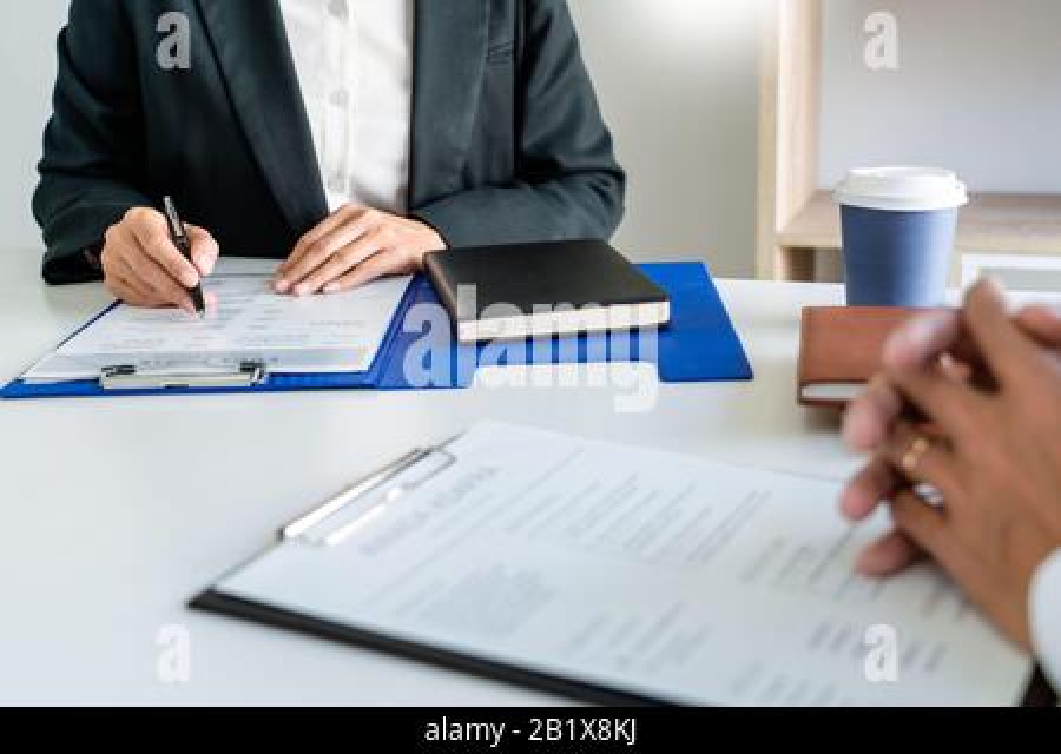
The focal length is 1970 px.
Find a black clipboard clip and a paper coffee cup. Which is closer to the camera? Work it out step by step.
Black clipboard clip: pixel (368, 498), depth ≈ 97.5 cm
Paper coffee cup: pixel (899, 234), depth ≈ 120.7 cm
Compare the depths: 97.5 < 120.7
Closer to the camera: black clipboard clip
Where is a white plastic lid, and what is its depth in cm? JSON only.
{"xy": [901, 189], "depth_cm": 119.7}
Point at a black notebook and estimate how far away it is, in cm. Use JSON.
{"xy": [545, 290], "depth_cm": 125.9}
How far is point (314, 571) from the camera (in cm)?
91.2
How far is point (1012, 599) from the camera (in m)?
0.854
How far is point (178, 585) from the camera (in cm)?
93.2
